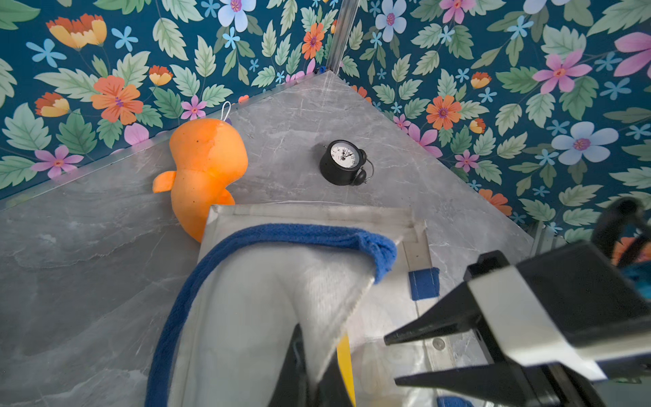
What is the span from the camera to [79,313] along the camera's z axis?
11.78 inches

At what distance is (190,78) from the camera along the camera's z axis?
44.2cm

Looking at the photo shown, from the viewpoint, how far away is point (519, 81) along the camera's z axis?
466 mm

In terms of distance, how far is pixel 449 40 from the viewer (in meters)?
0.505

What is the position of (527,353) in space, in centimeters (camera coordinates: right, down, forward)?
(7.9, 5.2, 8.4)

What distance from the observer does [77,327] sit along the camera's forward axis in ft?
0.958

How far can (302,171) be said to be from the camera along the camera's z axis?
0.501m

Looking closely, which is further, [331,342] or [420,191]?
[420,191]

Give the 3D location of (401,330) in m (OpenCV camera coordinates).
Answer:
(0.072, 0.099, 0.190)

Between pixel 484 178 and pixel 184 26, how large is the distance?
74.6 cm

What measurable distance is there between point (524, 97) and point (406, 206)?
31.8cm

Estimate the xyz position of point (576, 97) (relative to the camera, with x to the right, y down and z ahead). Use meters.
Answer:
(0.495, -0.190, 0.429)

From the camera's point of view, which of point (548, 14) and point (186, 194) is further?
point (548, 14)

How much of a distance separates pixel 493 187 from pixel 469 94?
0.244 metres

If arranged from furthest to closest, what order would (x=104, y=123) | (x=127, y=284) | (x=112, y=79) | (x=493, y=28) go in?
(x=493, y=28), (x=104, y=123), (x=112, y=79), (x=127, y=284)

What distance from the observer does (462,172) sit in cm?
63.9

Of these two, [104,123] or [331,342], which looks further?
[104,123]

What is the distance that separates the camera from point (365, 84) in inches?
27.20

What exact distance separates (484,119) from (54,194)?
859 millimetres

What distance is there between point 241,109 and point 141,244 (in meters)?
0.349

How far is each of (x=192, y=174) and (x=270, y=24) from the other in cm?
36.0

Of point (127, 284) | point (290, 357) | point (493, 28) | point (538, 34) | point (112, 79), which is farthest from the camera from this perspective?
point (493, 28)

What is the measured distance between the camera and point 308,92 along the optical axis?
2.137 ft
